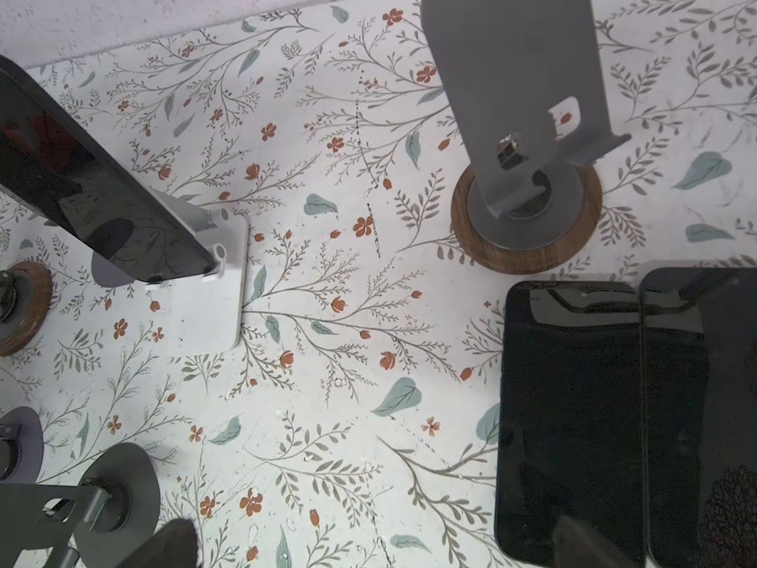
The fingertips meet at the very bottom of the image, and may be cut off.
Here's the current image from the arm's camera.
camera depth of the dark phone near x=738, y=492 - 17.8 cm
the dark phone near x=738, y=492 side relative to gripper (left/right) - right
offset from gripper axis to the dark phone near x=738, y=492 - 17.2 cm to the right and 5.8 cm down
